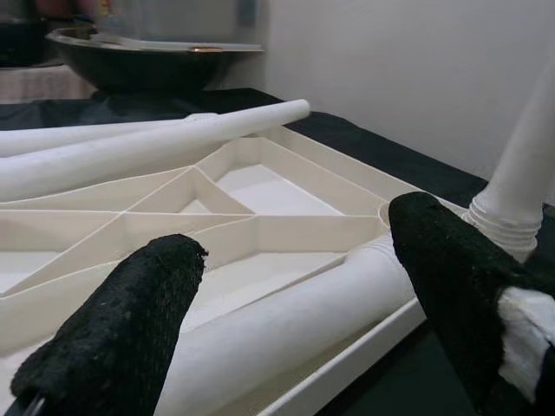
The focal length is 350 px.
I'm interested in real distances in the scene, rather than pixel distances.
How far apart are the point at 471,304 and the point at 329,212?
0.279 meters

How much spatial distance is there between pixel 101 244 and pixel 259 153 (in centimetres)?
22.7

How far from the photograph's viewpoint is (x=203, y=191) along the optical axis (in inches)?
12.52

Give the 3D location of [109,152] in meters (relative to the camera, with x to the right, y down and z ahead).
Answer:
(-0.153, -0.052, 0.311)

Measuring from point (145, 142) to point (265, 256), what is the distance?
165 mm

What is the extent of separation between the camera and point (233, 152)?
0.403 meters

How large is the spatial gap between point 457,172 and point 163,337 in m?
0.525

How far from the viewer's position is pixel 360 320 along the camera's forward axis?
0.200m

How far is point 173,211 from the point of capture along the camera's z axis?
30.3 cm

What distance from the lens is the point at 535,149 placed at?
0.743 feet

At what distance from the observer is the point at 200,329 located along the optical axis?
0.164 m

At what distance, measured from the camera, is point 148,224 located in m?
0.248

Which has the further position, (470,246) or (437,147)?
(437,147)

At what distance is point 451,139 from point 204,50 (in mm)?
456

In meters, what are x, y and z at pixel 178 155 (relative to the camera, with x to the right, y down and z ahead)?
(-0.107, -0.056, 0.359)

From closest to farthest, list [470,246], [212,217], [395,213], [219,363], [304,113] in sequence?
[470,246], [395,213], [219,363], [212,217], [304,113]

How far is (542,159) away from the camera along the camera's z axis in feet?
0.746

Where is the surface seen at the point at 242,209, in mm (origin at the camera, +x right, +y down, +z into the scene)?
(-32, -1, 276)

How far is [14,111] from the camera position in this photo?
0.535 meters

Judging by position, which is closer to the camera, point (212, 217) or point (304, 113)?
point (212, 217)

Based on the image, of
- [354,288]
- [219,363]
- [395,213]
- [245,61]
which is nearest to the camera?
[395,213]

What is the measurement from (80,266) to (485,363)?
229 millimetres

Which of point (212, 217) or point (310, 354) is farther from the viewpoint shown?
point (212, 217)
